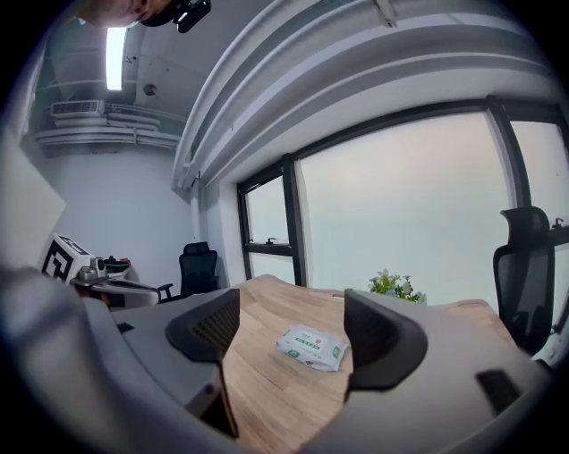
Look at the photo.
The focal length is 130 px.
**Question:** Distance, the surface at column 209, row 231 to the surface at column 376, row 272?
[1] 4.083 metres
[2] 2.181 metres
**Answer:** 2

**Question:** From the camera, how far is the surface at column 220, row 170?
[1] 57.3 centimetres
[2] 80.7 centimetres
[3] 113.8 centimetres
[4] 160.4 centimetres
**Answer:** 4

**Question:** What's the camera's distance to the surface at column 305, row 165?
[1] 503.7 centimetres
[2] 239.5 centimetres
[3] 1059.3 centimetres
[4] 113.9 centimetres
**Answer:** 4

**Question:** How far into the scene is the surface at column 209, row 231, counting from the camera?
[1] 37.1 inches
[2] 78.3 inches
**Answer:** 2

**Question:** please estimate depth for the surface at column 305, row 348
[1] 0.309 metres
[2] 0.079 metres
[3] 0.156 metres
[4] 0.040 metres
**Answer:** 1

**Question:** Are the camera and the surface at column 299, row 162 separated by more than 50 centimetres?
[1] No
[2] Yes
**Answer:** 2

